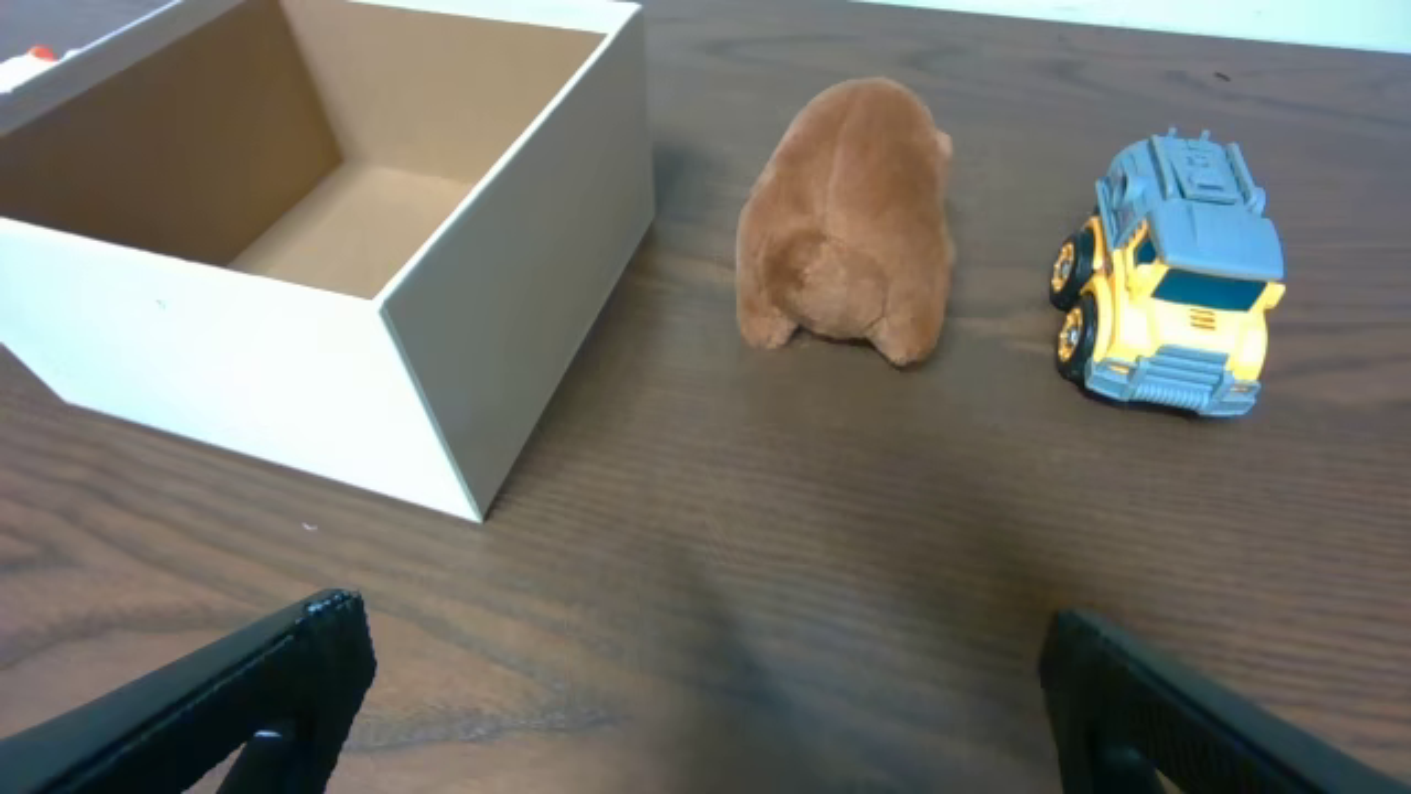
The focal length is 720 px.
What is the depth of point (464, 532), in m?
0.245
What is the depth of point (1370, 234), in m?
0.349
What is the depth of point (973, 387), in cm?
28.7
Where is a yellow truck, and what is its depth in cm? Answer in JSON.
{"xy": [1169, 267], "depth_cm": 23.8}
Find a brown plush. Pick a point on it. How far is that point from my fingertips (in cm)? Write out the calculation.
Where the fingertips would meet: pixel (697, 656), depth ≈ 9.5 cm
Brown plush: pixel (845, 250), depth ≈ 25.2 cm
Ahead = object depth - fingertip depth = 25.2 - 9.5 = 15.7 cm
Right of the fingertips ≈ 5.2 cm
Down from the fingertips ≈ -8.5 cm
Straight-line distance = sqrt(ahead^2 + right^2 + down^2) = sqrt(15.7^2 + 5.2^2 + (-8.5)^2) = 18.6 cm
